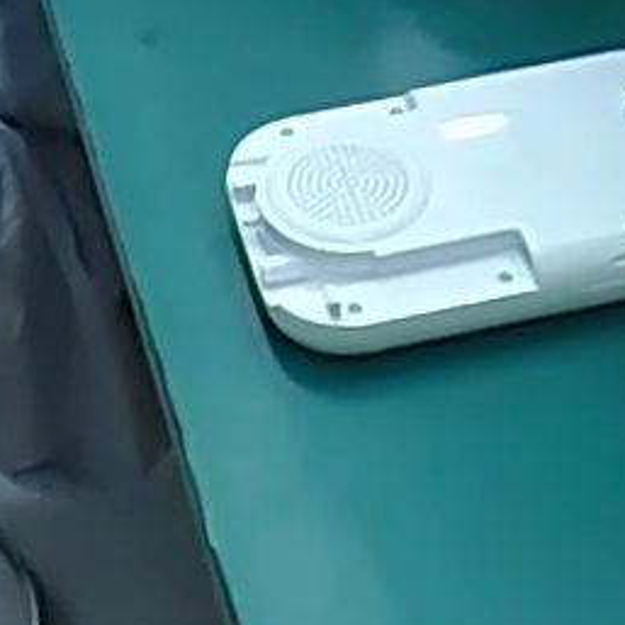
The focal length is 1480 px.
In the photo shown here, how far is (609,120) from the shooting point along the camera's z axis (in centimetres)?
44.6

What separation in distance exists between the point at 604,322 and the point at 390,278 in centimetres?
6.4

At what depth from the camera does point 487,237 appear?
0.425 meters

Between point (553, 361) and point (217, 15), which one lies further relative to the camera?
point (217, 15)

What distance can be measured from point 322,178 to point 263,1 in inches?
5.56

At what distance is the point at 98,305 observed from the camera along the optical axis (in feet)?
2.671

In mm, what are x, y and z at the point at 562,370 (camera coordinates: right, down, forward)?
(71, 16, 421)

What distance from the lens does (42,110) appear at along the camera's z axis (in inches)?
31.53

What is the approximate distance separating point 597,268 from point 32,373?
48.4cm

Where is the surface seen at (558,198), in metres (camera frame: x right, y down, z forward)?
(0.071, -0.033, 0.430)

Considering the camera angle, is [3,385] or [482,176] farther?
[3,385]

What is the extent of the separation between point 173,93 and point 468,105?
114 millimetres

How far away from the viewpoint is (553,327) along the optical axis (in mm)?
429

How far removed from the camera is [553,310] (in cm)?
42.4

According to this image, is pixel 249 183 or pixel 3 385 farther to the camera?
pixel 3 385

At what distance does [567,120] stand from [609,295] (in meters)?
0.061

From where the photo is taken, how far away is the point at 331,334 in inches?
16.31

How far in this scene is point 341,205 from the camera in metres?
0.425

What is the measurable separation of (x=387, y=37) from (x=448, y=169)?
0.349 ft

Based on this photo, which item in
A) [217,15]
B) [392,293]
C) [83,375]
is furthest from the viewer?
[83,375]

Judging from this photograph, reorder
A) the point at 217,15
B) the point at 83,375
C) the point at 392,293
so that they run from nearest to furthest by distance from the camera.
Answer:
the point at 392,293 → the point at 217,15 → the point at 83,375

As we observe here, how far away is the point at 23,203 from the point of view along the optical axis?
80.1 cm

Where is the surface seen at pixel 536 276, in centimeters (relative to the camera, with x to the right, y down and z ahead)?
(6.3, -1.0, 42.0)
